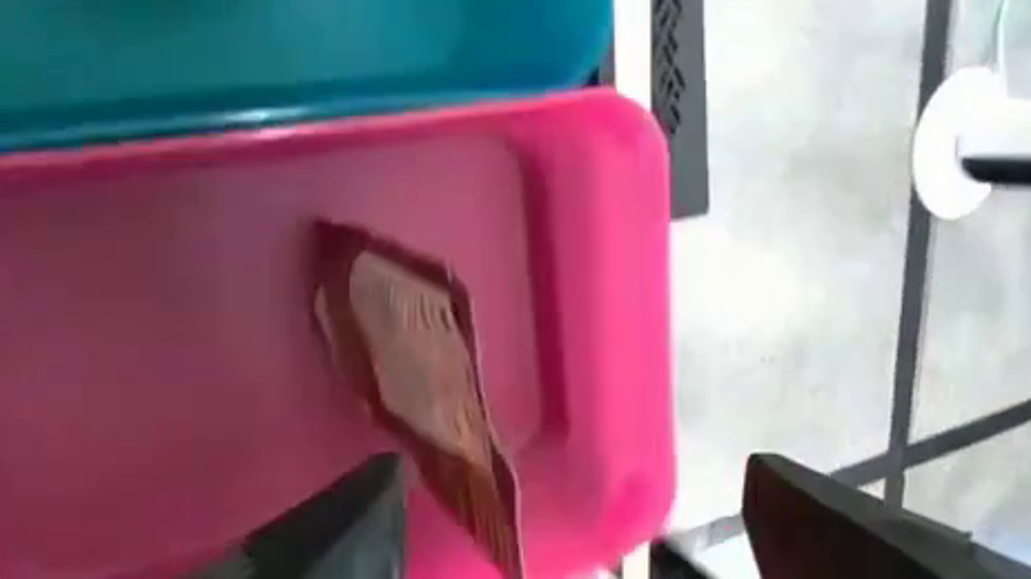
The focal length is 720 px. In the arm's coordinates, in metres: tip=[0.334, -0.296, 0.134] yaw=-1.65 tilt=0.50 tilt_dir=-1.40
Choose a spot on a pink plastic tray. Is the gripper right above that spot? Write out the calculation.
Pink plastic tray: at (134, 357)
Going straight down, the gripper lands at: (361, 330)
Gap right in the image ≈ -0.061 m
Gap up in the image ≈ -0.003 m
Image right, in the arm's axes = (cos(yaw), sin(yaw)) = (cos(-1.65), sin(-1.65)) = (-0.079, -0.997)
Image up, in the arm's axes = (-sin(yaw), cos(yaw)) = (0.997, -0.079)
Move = gap right · image right + gap up · image up = -0.061 · (-0.079, -0.997) + (-0.003) · (0.997, -0.079) = (0.002, 0.061) m
Goal = tip + move = (0.334, -0.296) + (0.002, 0.061) = (0.336, -0.235) m
Length of the move = √(0.002² + 0.061²) = 0.061 m
Lined up (within 0.02 m)? 0.061 ≥ 0.02, so no
